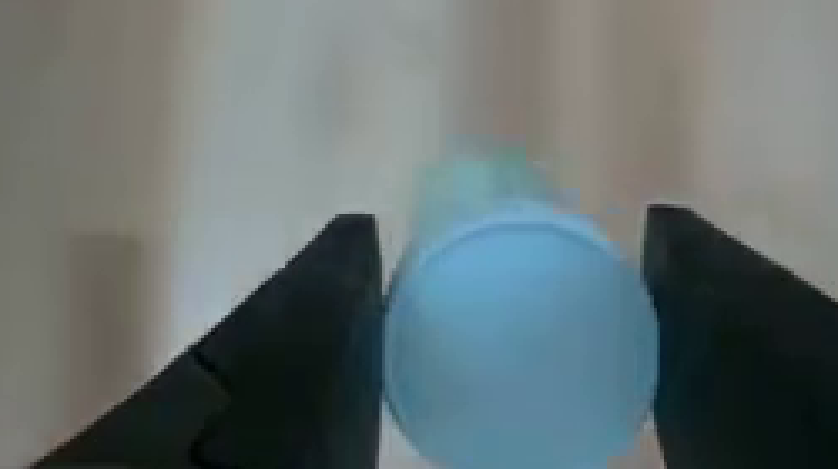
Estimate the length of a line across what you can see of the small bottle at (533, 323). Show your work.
Real size ≈ 2.3 cm
Edges: (387, 323), (655, 323)
Size in pixels = 655 − 387 = 268 px
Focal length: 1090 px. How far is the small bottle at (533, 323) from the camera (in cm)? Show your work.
Distance from the camera = focal length × real size / size in pixels = 1090 × 2.3 / 268 = 9.4 cm
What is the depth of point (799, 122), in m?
0.36
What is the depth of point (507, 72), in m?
0.37
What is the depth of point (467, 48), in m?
0.37
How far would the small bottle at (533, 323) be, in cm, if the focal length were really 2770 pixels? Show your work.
Distance from the camera = focal length × real size / size in pixels = 2770 × 2.3 / 268 = 23.8 cm
